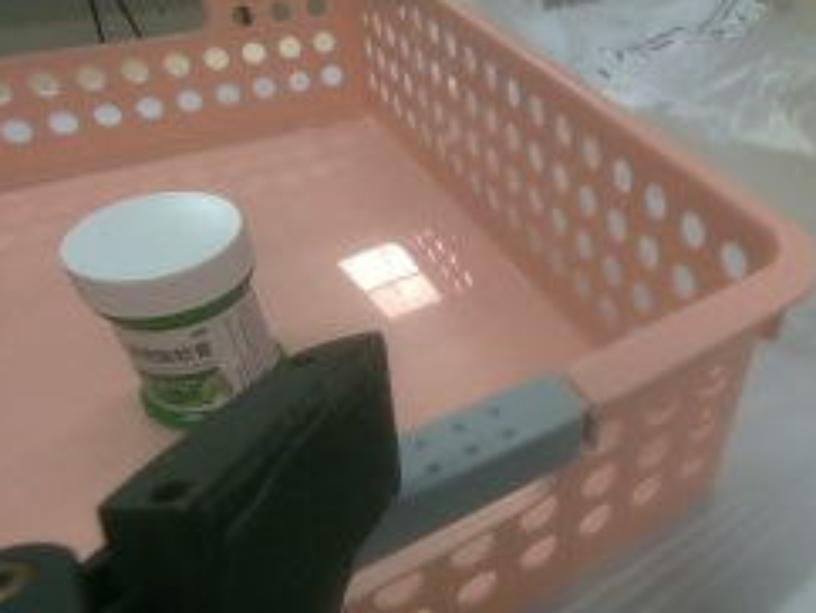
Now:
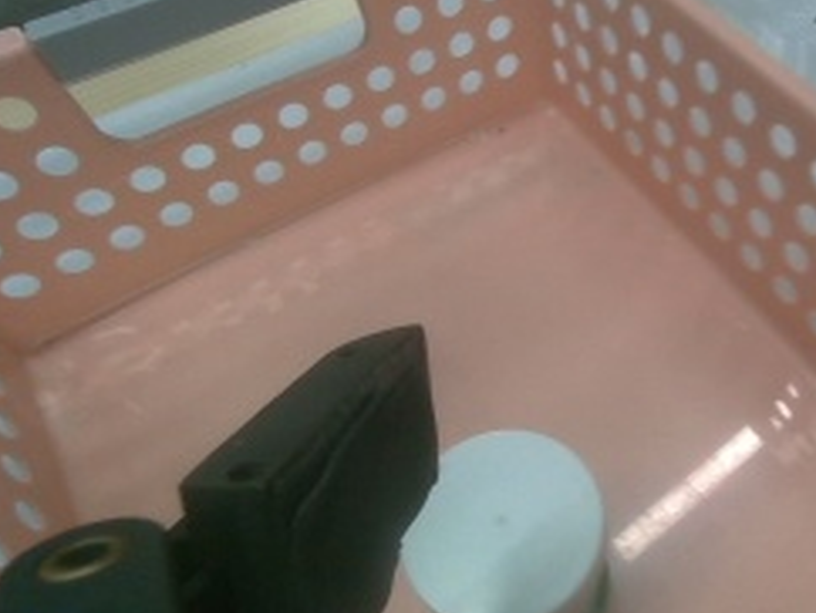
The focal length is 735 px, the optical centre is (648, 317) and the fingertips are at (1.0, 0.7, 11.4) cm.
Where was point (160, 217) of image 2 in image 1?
[0, 129]
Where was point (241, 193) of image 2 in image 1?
[79, 128]
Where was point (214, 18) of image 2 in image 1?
out of view
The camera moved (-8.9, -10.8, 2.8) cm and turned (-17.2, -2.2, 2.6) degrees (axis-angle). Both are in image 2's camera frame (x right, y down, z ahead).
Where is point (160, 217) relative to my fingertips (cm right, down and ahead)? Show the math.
Same point in image 1: (0, 129)
Lens distortion: small
With the camera's turn undone = (0, 129) rotated by (17.2, 2.2, -2.6) degrees = (-42, -88)
Parallax in y = -88 - 217 = -305 px
Pixels from centre = -88 - 317 = -405 px
Depth = (focal length * move down - pixels from centre * move ahead) / parallax = (735 * (-10.8) - (-405) * 2.8) / (-305) = (-7938 - (-1134)) / (-305) = -6804 / (-305) = 22.3 cm
Right of the camera ~ -15.0 cm
Down from the camera ~ -3.1 cm
From the fingertips = (right, down, depth) - fingertips = (-15.0, -3.1, 22.3) - (1.0, 0.7, 11.4) = (-16.0, -3.8, 10.9) cm
Between the fingers? no
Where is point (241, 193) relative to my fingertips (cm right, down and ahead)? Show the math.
Same point in image 1: (79, 128)
Lens distortion: small
With the camera's turn undone = (79, 128) rotated by (17.2, 2.2, -2.6) degrees = (41, -95)
Parallax in y = -95 - 193 = -288 px
Pixels from centre = -95 - 317 = -412 px
Depth = (focal length * move down - pixels from centre * move ahead) / parallax = (735 * (-10.8) - (-412) * 2.8) / (-288) = (-7938 - (-1153.6)) / (-288) = -6784.4 / (-288) = 23.6 cm
Right of the camera = (x - centre x) * depth / focal length = (241 - 648) * 23.6 / 735 = -13.1 cm
Down from the camera = (y - centre y) * depth / focal length = (193 - 317) * 23.6 / 735 = -4.0 cm
From the fingertips = (right, down, depth) - fingertips = (-13.1, -4.0, 23.6) - (1.0, 0.7, 11.4) = (-14.1, -4.7, 12.2) cm
Between the fingers? no
